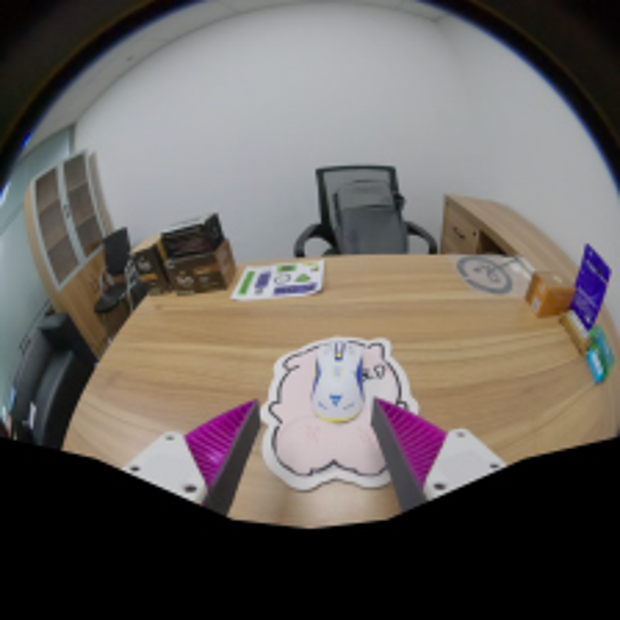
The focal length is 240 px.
Distance between the wooden table at pixel [471, 347] and the spot at [444, 314] please
Give it in cm. Roughly is fine. Just the number.
9
depth of the wooden table at pixel [471, 347]
Give it in cm. Roughly is fine. Just the number.
32
How far back from the lens is the black office chair at pixel [366, 208]? Give it in cm. Roughly is fine. Just the number.
102
From where the camera stands, is the spot at [444, 314] or the spot at [175, 267] closer?
spot at [444, 314]
farther from camera: the spot at [206, 477] or the spot at [286, 167]?
spot at [286, 167]
Could you estimate how far the spot at [361, 380] is from the camera? Give it in cm. Roughly is fine. Just the number.
29
What's the distance from my viewpoint to the spot at [283, 239]? Give it in cm. Roughly is fine. Just the number.
169
Estimate the real-world distance between the black office chair at pixel [366, 208] and the spot at [286, 167]. Give it in cm. Roughly is fine. Just the number.
70
